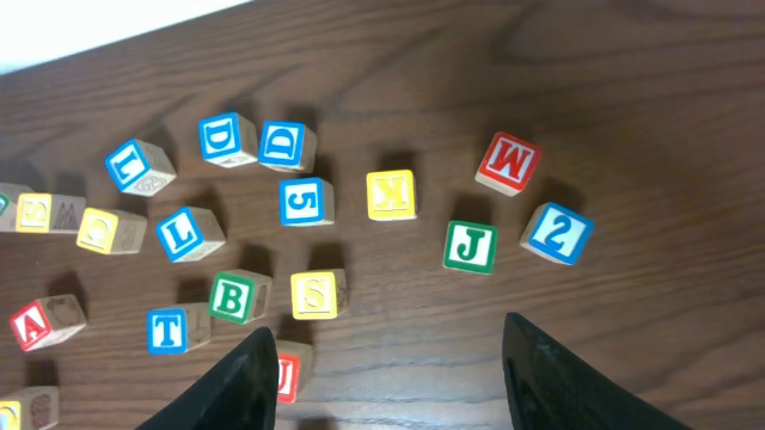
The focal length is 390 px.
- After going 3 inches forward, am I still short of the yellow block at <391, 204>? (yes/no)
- yes
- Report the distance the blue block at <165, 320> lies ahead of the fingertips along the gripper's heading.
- 5.6 inches
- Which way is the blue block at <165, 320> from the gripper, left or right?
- left
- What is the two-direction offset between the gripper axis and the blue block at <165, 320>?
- left by 5.9 inches and down by 4.3 inches
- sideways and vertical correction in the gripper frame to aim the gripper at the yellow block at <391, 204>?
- right by 0.3 inches and down by 1.1 inches
